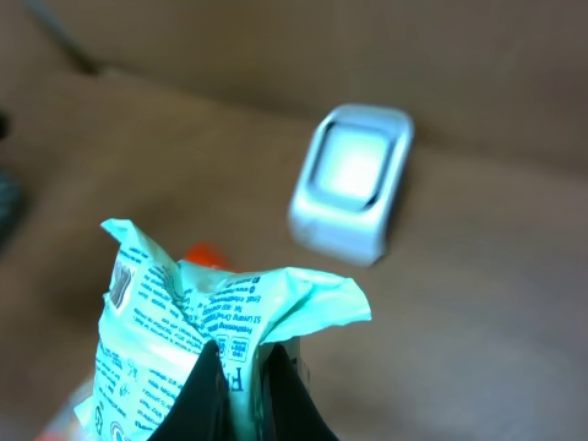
Prompt: Depth estimate for the spot at (310, 87), please. [mm]
Response: 497

Prompt: From the camera's viewpoint, is the spot at (549, 267) closer in than the spot at (238, 252)? (yes/no)
Response: Yes

Prompt: Which object lies further away from the lens, the spot at (343, 386) or the spot at (131, 123)?
Response: spot at (131, 123)

Prompt: Can you tell how far the spot at (154, 338) is from the camera? [mm]
Response: 106

Prompt: How far is the spot at (570, 281) from where the picture was taken? [mm]
Response: 357

